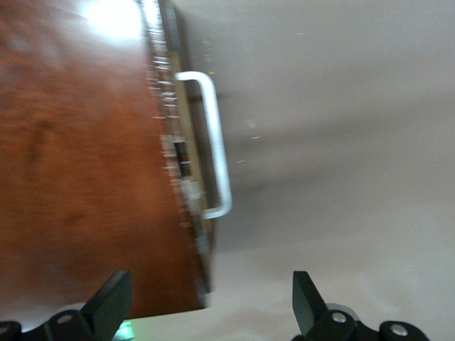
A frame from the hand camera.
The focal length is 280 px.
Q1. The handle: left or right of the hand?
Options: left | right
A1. left

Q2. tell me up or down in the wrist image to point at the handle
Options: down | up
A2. up

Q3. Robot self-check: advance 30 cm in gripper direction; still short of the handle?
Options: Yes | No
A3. No

